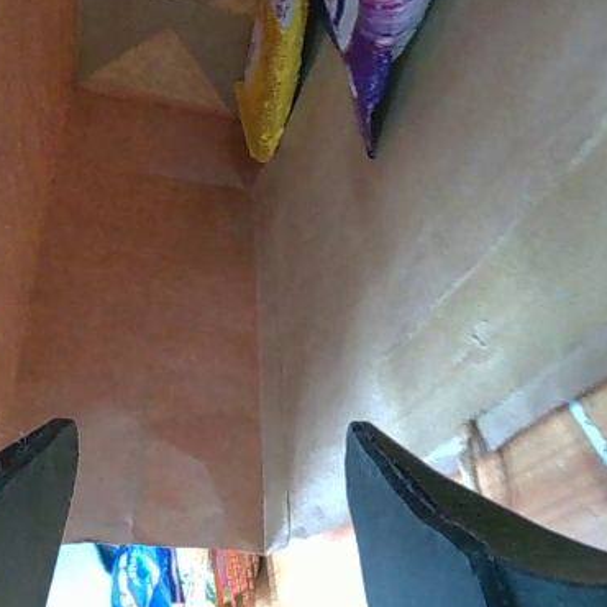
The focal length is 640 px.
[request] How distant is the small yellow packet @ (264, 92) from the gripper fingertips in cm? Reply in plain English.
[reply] From the end effector fingertips to the small yellow packet @ (264, 92) it is 23 centimeters.
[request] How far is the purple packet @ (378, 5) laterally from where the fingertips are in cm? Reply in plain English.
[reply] Laterally, the purple packet @ (378, 5) lies away from the gripper tips by 5 centimeters right.
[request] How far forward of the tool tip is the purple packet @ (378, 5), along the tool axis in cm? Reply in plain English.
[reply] Counting only the direction the gripper points, the purple packet @ (378, 5) is ahead of the jaw tips by 14 centimeters.
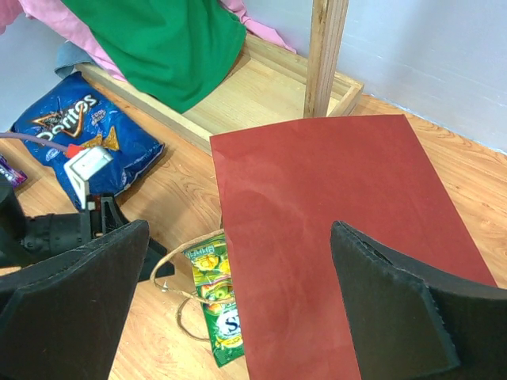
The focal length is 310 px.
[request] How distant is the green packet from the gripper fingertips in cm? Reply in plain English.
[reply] From the end effector fingertips to the green packet it is 28 centimeters.
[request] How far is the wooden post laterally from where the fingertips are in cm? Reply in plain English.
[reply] Laterally, the wooden post lies away from the gripper tips by 8 centimeters right.
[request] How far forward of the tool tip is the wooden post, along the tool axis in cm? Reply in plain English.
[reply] Counting only the direction the gripper points, the wooden post is ahead of the jaw tips by 23 centimeters.
